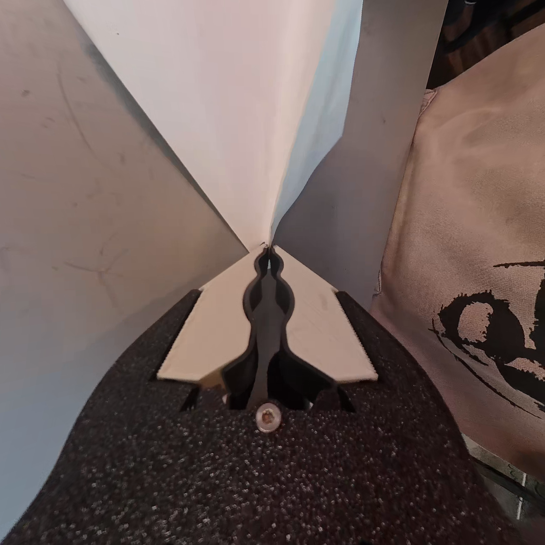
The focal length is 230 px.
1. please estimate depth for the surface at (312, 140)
0.152 m
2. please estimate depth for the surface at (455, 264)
0.181 m
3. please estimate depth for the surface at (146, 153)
0.117 m
